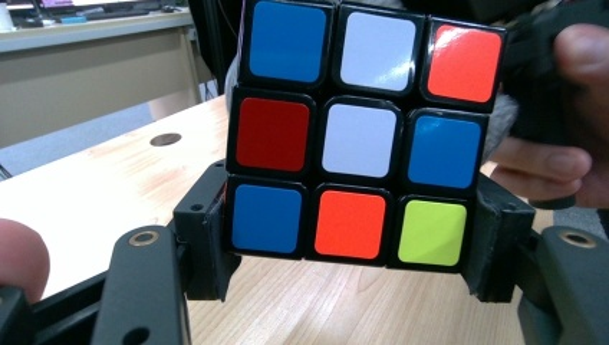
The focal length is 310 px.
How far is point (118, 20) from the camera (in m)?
1.481
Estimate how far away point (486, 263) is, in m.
0.076
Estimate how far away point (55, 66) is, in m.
1.316
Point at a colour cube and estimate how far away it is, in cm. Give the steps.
Position in the image: (364, 91)
Edges: (231, 120), (480, 151)
Apparent size = sqrt((480 - 231)**2 + (151 - 120)**2) = 251 px
True size ~ 6.3 cm
Distance = focal length * true size / apparent size = 310 * 6.3 / 251 = 7.8 cm
